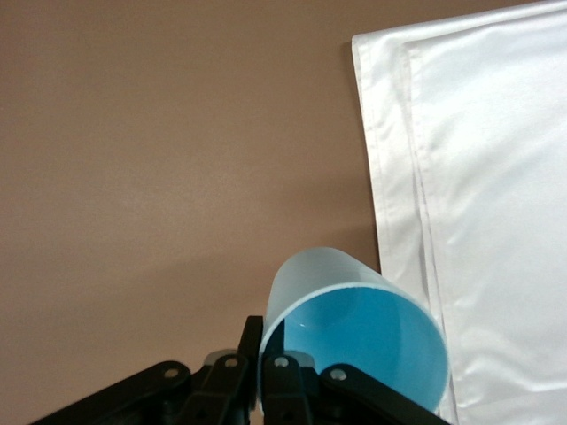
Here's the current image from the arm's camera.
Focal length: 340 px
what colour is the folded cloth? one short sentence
the cloth is white.
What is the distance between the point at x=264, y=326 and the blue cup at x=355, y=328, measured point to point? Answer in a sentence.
The blue cup at x=355, y=328 lies at a distance from the point at x=264, y=326 of about 0.079 metres.
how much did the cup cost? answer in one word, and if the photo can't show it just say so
unknown
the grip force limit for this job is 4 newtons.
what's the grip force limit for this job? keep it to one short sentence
the grip force limit is 4 newtons.
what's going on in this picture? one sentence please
a gripper has its fingers at the rim of a tilted cup, with some folded fabric lying nearby on a plain surface.
